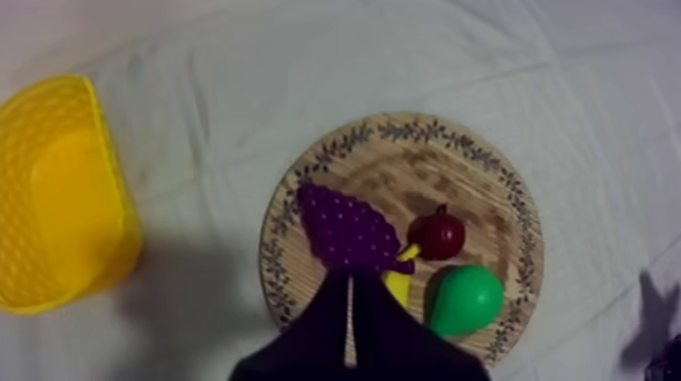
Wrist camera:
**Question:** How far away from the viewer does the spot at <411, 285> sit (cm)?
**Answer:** Close to 41.5 cm.

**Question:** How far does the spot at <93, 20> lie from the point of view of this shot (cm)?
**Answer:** Its depth is about 43.9 cm.

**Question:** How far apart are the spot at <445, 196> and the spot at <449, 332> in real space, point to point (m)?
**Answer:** ~0.155 m

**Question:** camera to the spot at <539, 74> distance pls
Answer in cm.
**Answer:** Roughly 49.9 cm from the viewpoint.

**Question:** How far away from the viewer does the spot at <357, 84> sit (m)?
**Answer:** Close to 0.461 m.

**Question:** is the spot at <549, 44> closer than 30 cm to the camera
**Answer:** No

